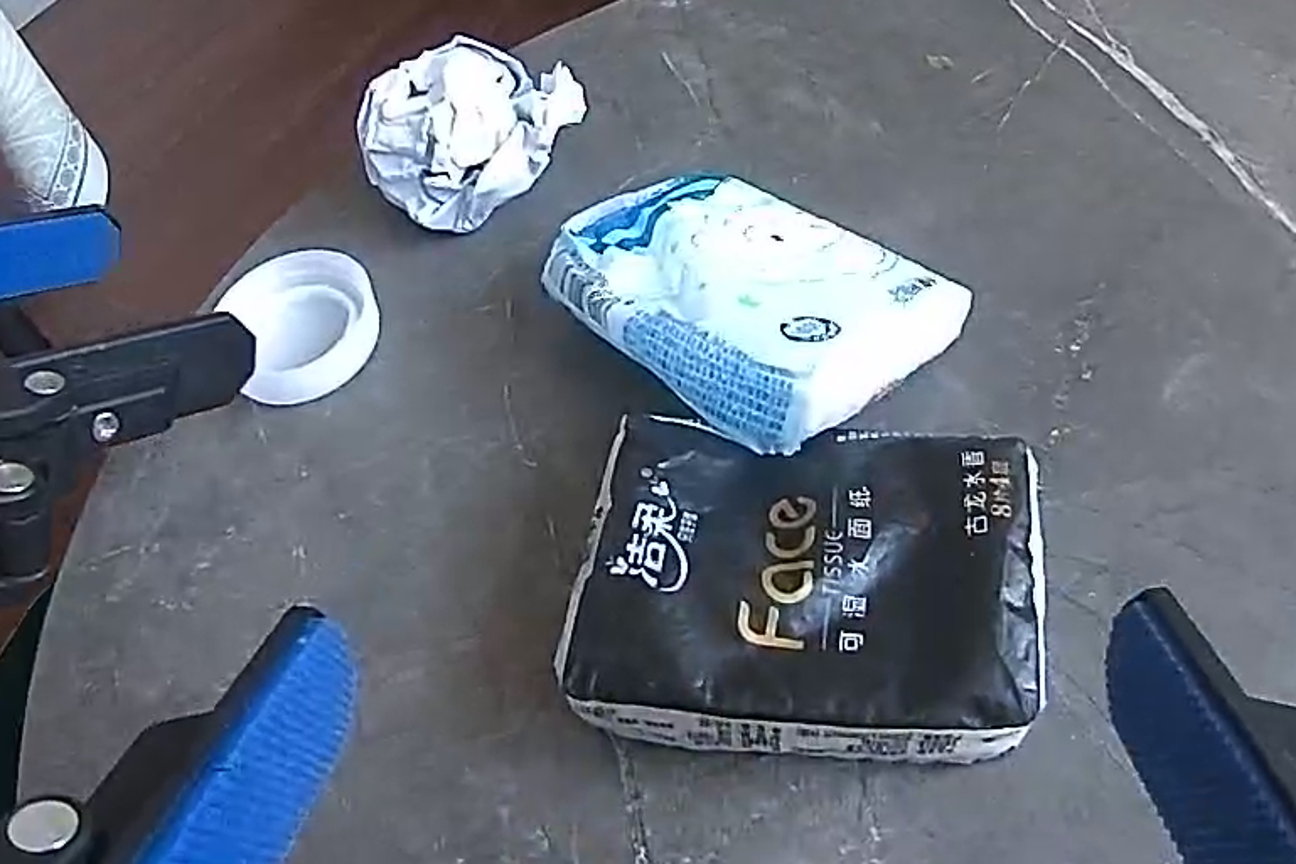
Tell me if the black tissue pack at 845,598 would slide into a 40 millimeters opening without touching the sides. Nope.
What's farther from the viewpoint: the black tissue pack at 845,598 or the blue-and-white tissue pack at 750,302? blue-and-white tissue pack
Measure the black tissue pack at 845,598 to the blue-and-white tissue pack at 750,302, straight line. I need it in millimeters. 60
